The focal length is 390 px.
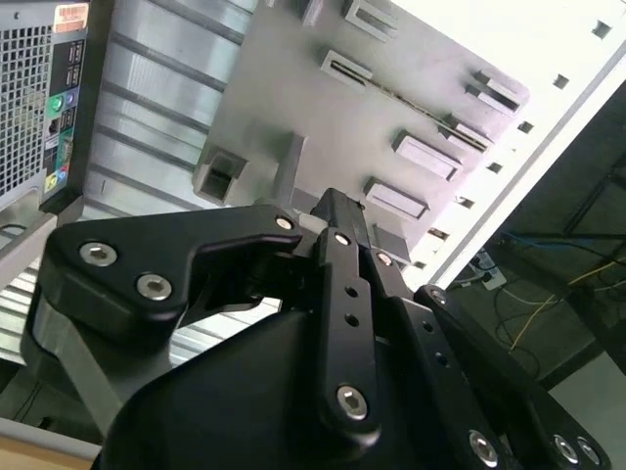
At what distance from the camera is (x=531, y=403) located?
3.56 inches

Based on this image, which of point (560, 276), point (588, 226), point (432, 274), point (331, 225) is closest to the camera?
point (331, 225)

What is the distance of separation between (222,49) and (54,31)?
0.361 ft

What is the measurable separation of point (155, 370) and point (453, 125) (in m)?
0.286

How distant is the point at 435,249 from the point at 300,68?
21.5 cm

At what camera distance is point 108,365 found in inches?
2.64

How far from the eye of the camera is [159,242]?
0.084 meters

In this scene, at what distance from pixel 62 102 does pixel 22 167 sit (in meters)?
0.056

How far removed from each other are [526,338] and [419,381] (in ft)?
5.723

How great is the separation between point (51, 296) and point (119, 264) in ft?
0.043

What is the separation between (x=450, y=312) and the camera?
0.115 m

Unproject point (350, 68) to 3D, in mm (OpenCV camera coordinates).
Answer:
(28, -117, 275)

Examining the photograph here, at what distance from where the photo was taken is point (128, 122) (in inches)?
13.06

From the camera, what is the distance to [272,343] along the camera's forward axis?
0.080m

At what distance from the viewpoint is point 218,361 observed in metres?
0.070

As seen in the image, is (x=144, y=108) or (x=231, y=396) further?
(x=144, y=108)

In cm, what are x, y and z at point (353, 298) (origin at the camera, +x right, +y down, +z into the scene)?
(1.0, 1.6, 9.5)

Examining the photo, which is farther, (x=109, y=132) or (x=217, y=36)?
(x=109, y=132)

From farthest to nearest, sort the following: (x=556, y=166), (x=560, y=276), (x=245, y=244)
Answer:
(x=560, y=276), (x=556, y=166), (x=245, y=244)

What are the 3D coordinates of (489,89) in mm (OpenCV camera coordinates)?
(129, -103, 279)

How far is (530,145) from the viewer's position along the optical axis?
32.8 cm

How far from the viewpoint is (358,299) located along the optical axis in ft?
0.314

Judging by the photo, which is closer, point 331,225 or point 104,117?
point 331,225
